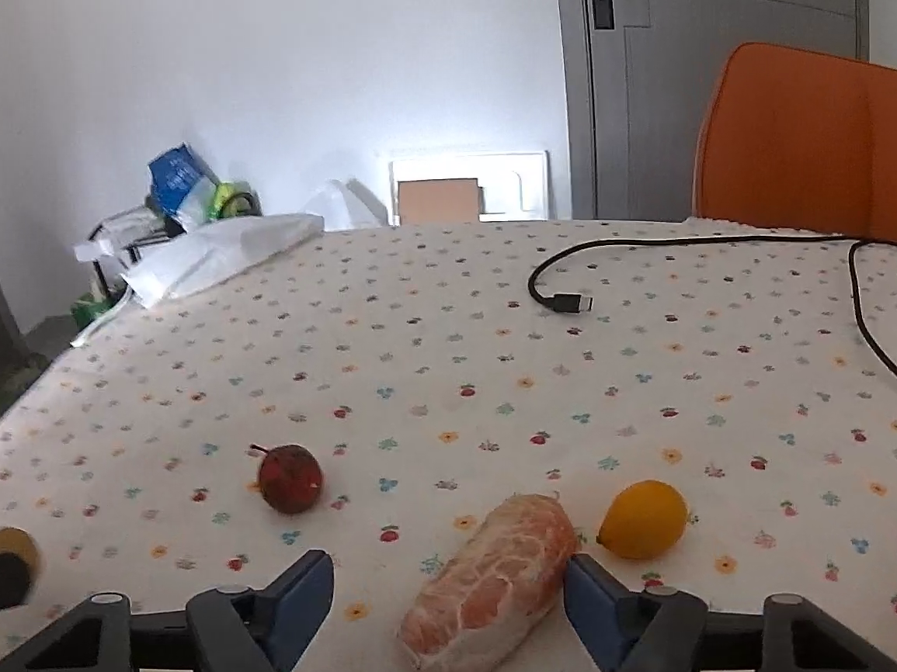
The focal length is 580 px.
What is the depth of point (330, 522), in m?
0.206
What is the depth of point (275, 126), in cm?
157.1
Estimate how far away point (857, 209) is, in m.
0.513
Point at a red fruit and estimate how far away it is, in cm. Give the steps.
Location: (290, 473)
Endpoints: (284, 445), (297, 513)
Size in the image = √((297 - 284)² + (513 - 445)²) = 69 px
True size ≈ 2.5 cm
Distance from the camera = focal length × true size / size in the image = 580 × 2.5 / 69 = 21.0 cm
